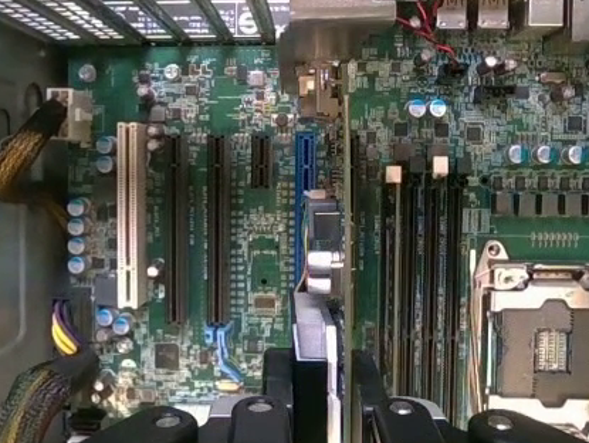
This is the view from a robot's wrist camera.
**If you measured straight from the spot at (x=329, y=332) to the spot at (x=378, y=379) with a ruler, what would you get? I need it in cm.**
1.9 cm

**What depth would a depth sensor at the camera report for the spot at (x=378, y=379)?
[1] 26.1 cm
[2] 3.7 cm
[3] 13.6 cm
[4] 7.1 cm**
[3] 13.6 cm

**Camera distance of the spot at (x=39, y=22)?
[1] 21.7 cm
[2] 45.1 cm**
[1] 21.7 cm

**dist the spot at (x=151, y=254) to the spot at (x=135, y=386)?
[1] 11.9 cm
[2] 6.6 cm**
[2] 6.6 cm

